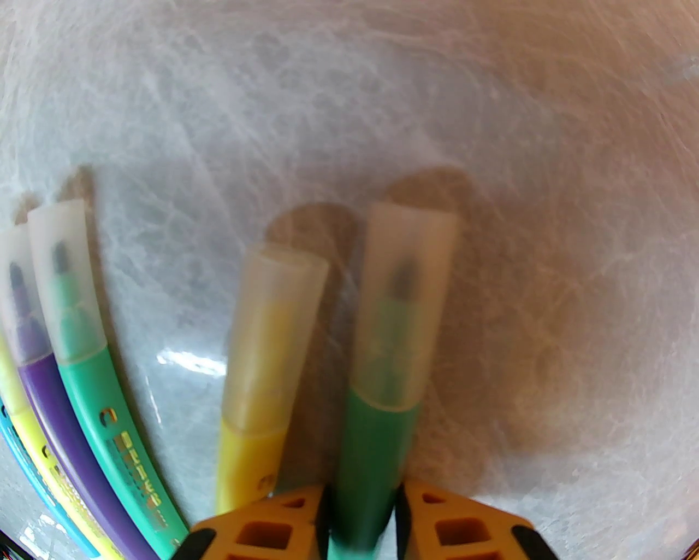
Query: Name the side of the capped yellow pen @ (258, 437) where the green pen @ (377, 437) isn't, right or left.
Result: Left.
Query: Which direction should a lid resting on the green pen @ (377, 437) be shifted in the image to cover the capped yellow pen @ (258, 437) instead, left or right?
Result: Left.
